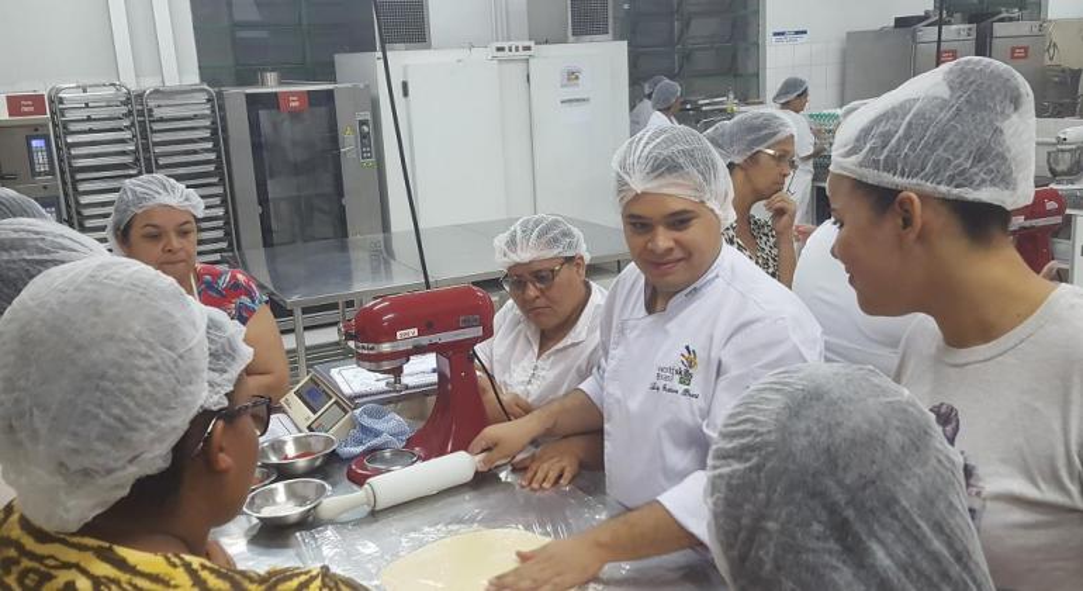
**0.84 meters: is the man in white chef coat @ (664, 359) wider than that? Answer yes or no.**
No

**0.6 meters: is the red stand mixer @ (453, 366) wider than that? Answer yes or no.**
No

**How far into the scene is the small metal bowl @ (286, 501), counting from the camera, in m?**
2.580 meters

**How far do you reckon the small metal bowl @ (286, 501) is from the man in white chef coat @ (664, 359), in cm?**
82.3 centimeters

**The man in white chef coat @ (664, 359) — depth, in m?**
2.508 meters

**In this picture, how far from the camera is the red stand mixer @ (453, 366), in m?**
2.769 meters

